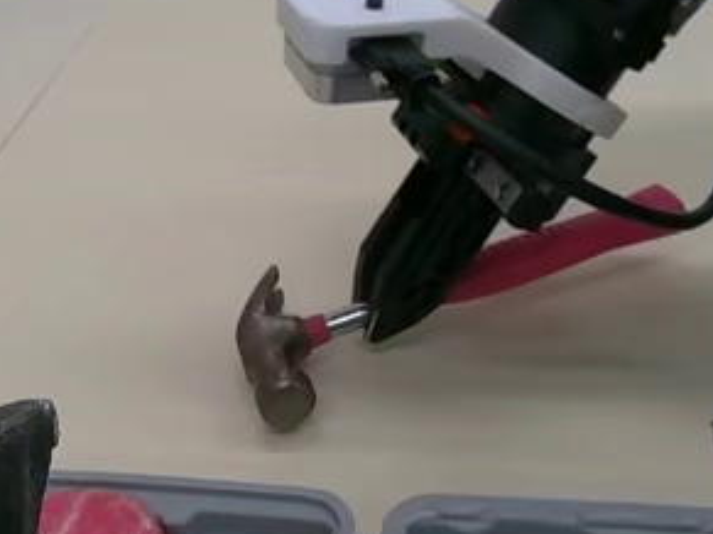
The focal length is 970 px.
[INFO] 3D distance between point (667, 527) and point (336, 6): 17.6 cm
[INFO] point (238, 412) observed depth: 34.7 cm
[INFO] point (336, 6) depth estimate: 28.3 cm
[INFO] point (454, 420) to point (390, 96) dist: 11.5 cm
[INFO] point (667, 527) depth from viewpoint: 27.0 cm
[INFO] farther item, point (390, 96) vs point (231, 420): point (231, 420)
